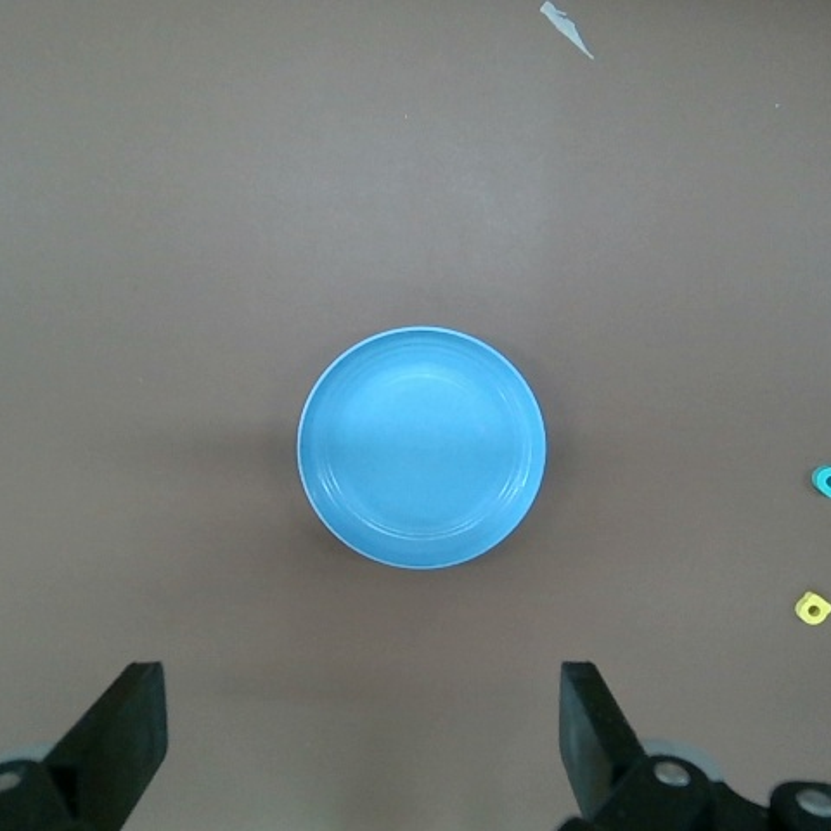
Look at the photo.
Q: Find the offset of the blue plate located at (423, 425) from the fingertip point, expressed in the gripper frame.
[a] left by 2.3 cm / up by 2.7 cm / forward by 38.8 cm [b] left by 2.3 cm / down by 2.7 cm / forward by 38.8 cm [c] right by 2.3 cm / down by 2.7 cm / forward by 38.8 cm [d] right by 2.3 cm / up by 2.7 cm / forward by 38.8 cm
A: [d] right by 2.3 cm / up by 2.7 cm / forward by 38.8 cm
